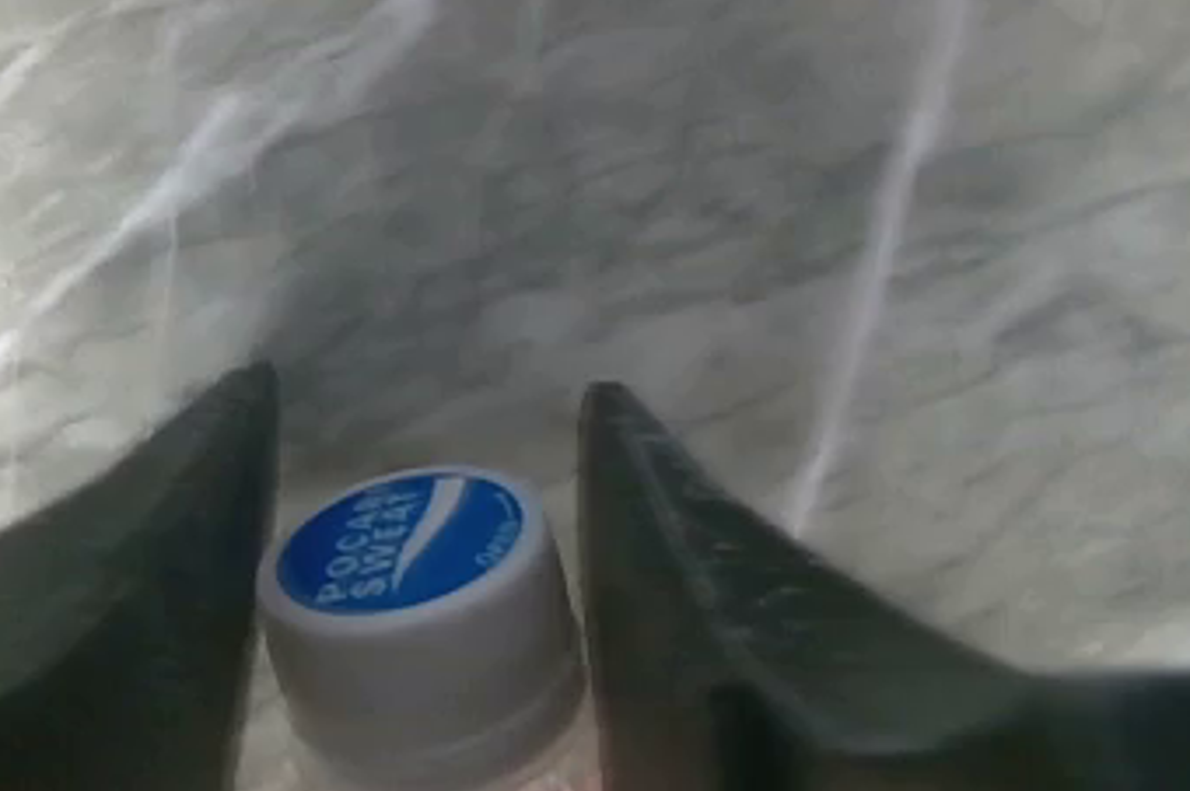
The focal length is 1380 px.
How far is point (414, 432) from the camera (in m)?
0.157
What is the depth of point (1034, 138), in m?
0.155
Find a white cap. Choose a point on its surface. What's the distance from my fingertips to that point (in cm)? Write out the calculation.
Where the fingertips would meet: at (427, 403), depth ≈ 14.9 cm
White cap: at (421, 631), depth ≈ 11.8 cm
Ahead = object depth - fingertip depth = 11.8 - 14.9 = -3.1 cm
Right of the fingertips ≈ 0.1 cm
Down from the fingertips ≈ 1.6 cm
Total distance = sqrt(ahead^2 + right^2 + down^2) = sqrt((-3.1)^2 + 0.1^2 + 1.6^2) = 3.5 cm
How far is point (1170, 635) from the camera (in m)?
0.185
